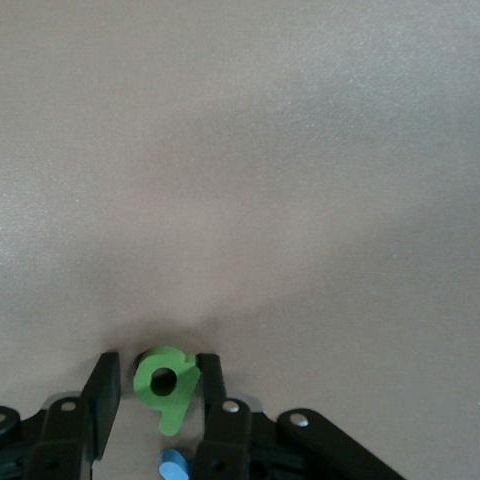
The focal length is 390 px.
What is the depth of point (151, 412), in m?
0.16
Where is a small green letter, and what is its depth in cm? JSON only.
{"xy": [166, 385], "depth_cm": 15.6}
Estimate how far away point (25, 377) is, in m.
0.16
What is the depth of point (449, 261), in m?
0.15
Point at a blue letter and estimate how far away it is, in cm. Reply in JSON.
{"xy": [174, 466], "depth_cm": 15.4}
